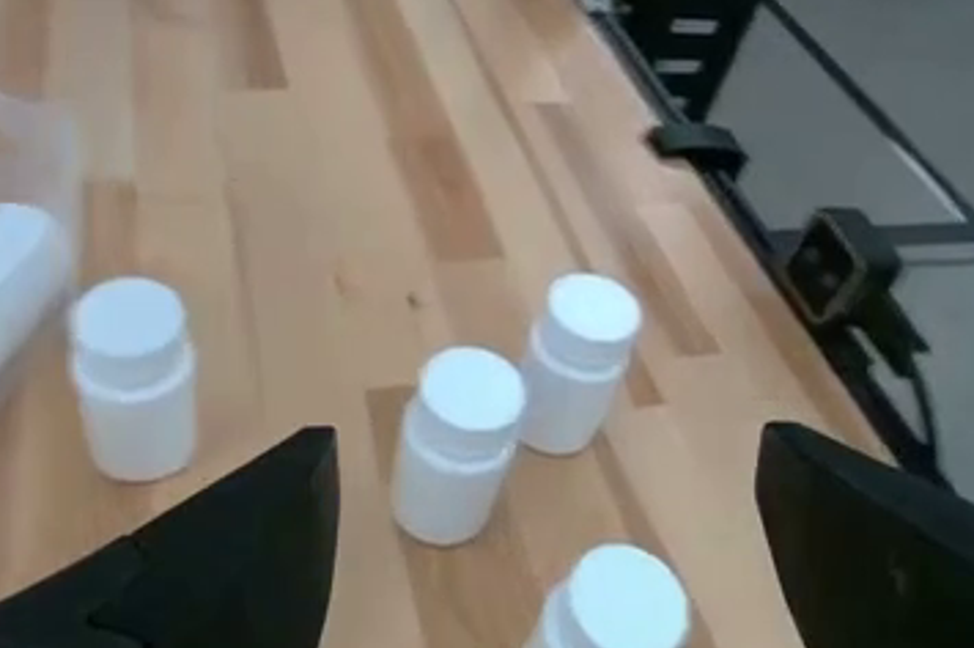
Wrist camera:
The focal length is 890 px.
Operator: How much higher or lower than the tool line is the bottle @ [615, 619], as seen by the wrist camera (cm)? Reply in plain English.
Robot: In the end effector's frame, the bottle @ [615, 619]'s up/down displacement from the approach line is 10.9 centimeters down.
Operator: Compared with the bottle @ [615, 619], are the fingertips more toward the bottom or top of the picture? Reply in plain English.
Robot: The fingertips are closer to the top edge than the bottle @ [615, 619].
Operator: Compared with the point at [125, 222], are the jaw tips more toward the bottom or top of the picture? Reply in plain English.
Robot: The jaw tips are closer to the bottom edge than the point at [125, 222].
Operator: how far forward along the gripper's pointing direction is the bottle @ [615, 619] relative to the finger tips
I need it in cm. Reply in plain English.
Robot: Measured along the approach axis, the fingertips are short of the bottle @ [615, 619] by 10.6 centimeters.
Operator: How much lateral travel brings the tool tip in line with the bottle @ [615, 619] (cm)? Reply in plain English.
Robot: The side-to-side move that centers the gripper on the bottle @ [615, 619] is 2.8 centimeters right.
